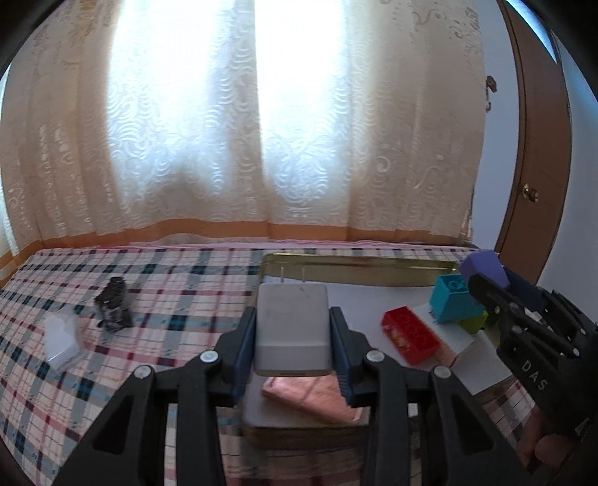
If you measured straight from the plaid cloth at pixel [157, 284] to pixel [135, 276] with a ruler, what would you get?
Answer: roughly 51 mm
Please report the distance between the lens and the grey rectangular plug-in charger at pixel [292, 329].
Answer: Looks like 104 mm.
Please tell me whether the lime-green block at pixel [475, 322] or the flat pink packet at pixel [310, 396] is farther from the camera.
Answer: The more distant is the lime-green block.
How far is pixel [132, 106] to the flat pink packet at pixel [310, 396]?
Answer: Close to 440 mm.
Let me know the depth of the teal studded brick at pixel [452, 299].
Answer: Roughly 175 mm from the viewpoint.
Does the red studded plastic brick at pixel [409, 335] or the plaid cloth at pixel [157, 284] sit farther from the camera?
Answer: The plaid cloth is deeper.
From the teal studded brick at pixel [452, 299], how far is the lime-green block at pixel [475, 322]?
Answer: My estimate is 77 mm.
